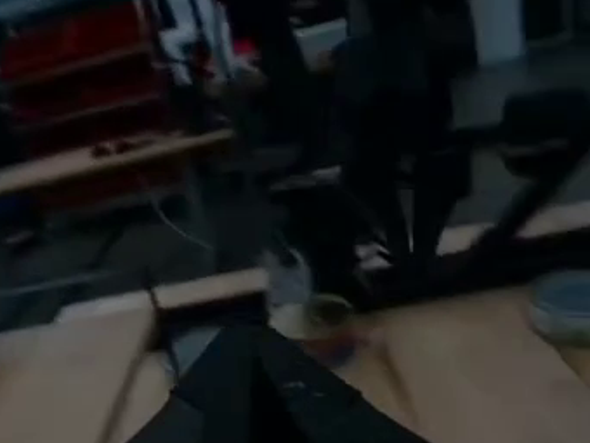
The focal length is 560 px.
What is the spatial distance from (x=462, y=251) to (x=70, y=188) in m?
3.13

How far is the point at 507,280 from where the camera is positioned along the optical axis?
2.090ft

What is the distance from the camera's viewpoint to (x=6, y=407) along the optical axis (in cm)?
30.7

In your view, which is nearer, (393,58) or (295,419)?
(295,419)

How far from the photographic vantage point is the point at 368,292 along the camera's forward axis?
63.9 centimetres

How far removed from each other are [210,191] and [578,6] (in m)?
3.10

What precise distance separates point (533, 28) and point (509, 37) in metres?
0.18

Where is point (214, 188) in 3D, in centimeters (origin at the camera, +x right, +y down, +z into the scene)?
(-48.8, -19.5, 334.1)

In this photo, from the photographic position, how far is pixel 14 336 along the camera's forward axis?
399 millimetres

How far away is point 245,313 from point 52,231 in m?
3.37

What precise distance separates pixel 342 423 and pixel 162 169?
342.7 centimetres

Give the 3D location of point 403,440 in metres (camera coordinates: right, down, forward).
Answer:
(0.012, 0.025, 0.064)

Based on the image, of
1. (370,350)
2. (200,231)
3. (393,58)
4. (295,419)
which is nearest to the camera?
(295,419)

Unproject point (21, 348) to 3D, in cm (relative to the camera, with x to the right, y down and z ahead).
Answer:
(-19.7, 9.1, 37.7)

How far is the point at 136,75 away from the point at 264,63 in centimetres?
308.4

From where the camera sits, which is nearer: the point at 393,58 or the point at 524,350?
the point at 393,58

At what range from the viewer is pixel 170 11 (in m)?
2.52

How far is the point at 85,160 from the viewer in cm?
275.2

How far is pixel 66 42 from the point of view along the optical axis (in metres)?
3.45

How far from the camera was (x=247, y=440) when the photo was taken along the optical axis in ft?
0.20

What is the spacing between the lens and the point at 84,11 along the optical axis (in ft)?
11.34

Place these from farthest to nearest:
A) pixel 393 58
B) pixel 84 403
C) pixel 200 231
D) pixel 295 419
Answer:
pixel 200 231 → pixel 393 58 → pixel 84 403 → pixel 295 419

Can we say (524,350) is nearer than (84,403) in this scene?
No
